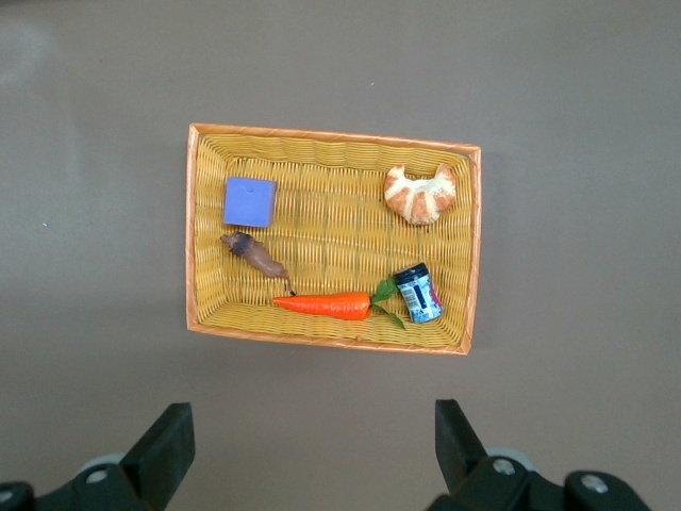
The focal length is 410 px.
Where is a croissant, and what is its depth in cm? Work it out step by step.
Location: (420, 194)
Endpoints: (383, 195), (455, 193)
Apparent size = √((455 − 383)² + (195 − 193)²) = 72 px
Actual size ≈ 9.8 cm
Depth = focal length × actual size ÷ apparent size = 410 × 9.8 ÷ 72 = 55.8 cm
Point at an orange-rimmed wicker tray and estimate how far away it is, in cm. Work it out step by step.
Location: (472, 250)
Endpoints: (185, 229), (479, 250)
Apparent size = √((479 − 185)² + (250 − 229)²) = 295 px
Actual size ≈ 39.7 cm
Depth = focal length × actual size ÷ apparent size = 410 × 39.7 ÷ 295 = 55.2 cm
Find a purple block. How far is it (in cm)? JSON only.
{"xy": [248, 200], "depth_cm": 54.9}
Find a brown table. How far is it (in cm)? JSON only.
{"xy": [96, 128], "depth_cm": 61.8}
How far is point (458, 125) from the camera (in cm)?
60.7
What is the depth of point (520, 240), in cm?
61.2
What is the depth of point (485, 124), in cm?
60.6
